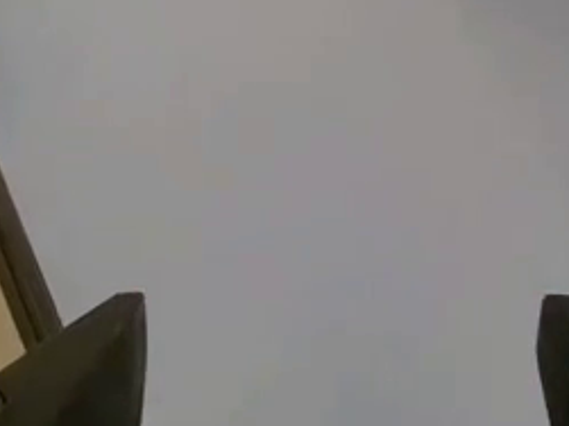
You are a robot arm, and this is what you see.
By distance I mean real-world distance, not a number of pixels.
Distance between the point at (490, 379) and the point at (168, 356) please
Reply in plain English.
My estimate is 0.132 m.

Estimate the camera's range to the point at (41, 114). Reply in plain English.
That's 0.334 m.

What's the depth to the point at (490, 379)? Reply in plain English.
It's about 0.291 m away.

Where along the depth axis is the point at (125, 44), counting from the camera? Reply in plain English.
It's roughly 0.334 m from the lens.

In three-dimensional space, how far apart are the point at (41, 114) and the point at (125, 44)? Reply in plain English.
Straight line: 0.050 m.

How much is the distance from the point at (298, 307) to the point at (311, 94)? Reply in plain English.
Roughly 0.092 m.

